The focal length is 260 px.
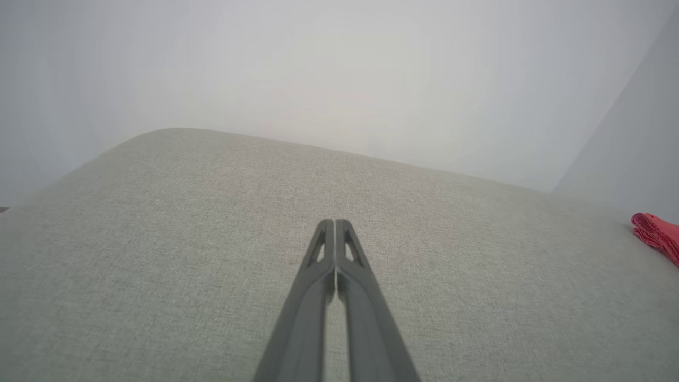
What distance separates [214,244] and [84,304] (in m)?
0.099

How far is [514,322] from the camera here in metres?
0.222

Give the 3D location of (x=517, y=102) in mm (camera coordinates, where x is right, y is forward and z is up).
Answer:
(438, 620, 187)

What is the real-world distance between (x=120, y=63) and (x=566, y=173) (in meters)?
1.203

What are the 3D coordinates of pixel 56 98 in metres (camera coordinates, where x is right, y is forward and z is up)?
(-0.737, 0.639, 0.210)

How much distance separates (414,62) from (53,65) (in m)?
0.873

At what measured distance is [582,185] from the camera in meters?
0.736

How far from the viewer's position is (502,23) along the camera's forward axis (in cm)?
53.2

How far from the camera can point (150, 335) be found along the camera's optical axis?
171 mm

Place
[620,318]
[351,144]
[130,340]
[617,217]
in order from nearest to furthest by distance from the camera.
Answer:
[130,340] → [620,318] → [617,217] → [351,144]

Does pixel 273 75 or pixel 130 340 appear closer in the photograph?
pixel 130 340

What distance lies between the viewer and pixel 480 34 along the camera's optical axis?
54.6cm

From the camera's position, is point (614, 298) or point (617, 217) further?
point (617, 217)

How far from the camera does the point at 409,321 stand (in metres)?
0.208

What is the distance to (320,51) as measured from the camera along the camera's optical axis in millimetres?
576

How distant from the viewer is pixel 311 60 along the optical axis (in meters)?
0.586

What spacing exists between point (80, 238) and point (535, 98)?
85.1 centimetres

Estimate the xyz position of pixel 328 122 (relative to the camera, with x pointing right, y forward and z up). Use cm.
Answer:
(-2.5, 65.6, 14.6)

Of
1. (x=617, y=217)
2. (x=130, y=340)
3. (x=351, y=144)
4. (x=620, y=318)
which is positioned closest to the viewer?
(x=130, y=340)

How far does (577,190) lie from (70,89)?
4.653 feet

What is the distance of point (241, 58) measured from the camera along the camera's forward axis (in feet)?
1.931

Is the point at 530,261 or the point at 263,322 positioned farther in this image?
the point at 530,261

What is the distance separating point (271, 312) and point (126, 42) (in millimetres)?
710
